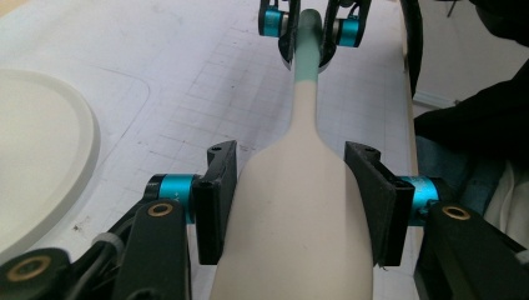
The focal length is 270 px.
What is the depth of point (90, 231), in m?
0.200
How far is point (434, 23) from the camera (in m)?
1.755
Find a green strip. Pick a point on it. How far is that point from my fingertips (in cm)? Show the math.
Where the fingertips would meet: pixel (287, 167), depth ~ 11.4 cm
Green strip: pixel (307, 54), depth ~ 15.6 cm
Forward = object depth - fingertip depth = 15.6 - 11.4 = 4.2 cm
Right of the fingertips ~ 1.5 cm
Down from the fingertips ~ -6.2 cm
Distance = sqrt(forward**2 + right**2 + down**2) = sqrt(4.2**2 + 1.5**2 + (-6.2)**2) = 7.6 cm
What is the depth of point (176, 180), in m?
0.083
